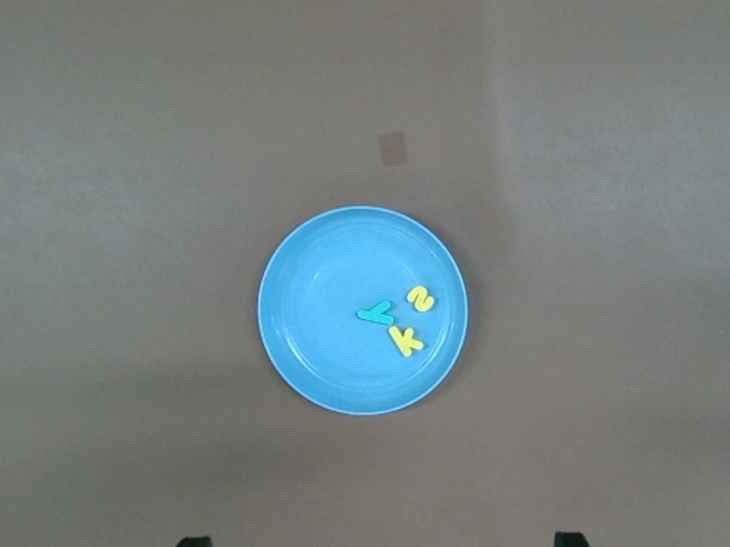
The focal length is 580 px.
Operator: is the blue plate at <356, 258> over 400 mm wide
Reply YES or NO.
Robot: NO
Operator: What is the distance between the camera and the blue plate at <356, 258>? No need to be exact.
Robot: 0.56 m
